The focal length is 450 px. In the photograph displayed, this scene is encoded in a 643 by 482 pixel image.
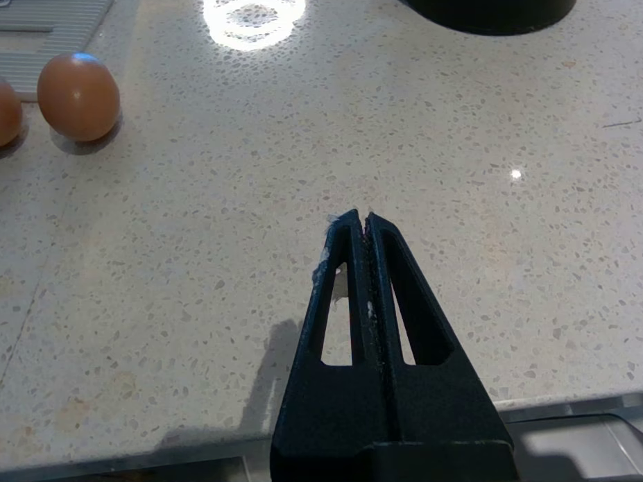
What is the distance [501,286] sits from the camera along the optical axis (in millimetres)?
219

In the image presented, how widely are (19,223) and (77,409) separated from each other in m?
0.12

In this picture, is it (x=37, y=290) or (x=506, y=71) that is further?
(x=506, y=71)

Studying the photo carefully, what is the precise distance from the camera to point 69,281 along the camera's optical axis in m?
0.23

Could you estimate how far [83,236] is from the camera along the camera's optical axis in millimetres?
241

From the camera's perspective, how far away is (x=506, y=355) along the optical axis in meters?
0.20

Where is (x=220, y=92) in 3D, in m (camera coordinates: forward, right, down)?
(0.300, -0.067, -0.098)

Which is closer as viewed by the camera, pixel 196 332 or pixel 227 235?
pixel 196 332

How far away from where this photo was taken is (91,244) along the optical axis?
238 mm

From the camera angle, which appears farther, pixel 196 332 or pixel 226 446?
pixel 196 332

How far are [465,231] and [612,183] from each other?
92 millimetres

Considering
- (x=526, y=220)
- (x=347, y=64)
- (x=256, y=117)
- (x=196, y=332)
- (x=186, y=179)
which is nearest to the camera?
(x=196, y=332)

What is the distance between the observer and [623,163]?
25.8cm

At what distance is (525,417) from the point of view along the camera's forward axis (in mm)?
196

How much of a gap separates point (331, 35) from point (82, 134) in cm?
18.5

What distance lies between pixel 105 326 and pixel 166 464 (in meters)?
0.07

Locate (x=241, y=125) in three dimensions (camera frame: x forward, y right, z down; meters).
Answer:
(0.282, -0.050, -0.072)

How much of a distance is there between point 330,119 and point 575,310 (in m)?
0.17

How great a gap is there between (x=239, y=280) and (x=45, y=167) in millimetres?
146

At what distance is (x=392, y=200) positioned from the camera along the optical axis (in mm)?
248

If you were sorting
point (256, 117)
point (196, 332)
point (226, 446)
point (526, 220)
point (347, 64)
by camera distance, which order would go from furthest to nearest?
point (347, 64) → point (256, 117) → point (526, 220) → point (196, 332) → point (226, 446)

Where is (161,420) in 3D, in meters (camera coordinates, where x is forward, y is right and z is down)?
(0.189, -0.068, 0.076)

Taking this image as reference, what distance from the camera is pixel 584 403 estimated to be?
0.19m
